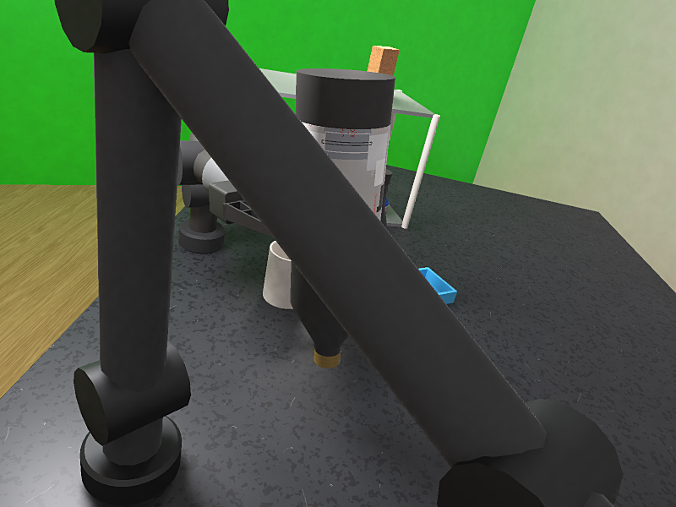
Compared with pixel (x=381, y=190), is pixel (x=181, y=225) farther from the camera? Reply YES or NO.
YES.

distance camera pixel (x=280, y=225)
10.8 inches.

Give the depth of pixel (x=450, y=313) relative to the camera.
10.8 inches.

Along the viewing direction, how far away is pixel (x=168, y=308)?
16.6 inches.

